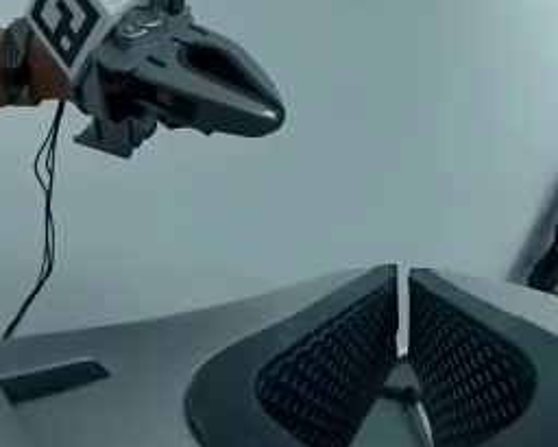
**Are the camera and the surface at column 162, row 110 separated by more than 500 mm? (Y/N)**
N

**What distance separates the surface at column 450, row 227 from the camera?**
It's about 103 cm away.

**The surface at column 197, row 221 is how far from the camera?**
69 cm, roughly.

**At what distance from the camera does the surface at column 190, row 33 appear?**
That's 22 cm.

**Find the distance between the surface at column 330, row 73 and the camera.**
Maybe 59 cm.

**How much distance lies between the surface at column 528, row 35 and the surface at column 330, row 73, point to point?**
About 68 cm apart.

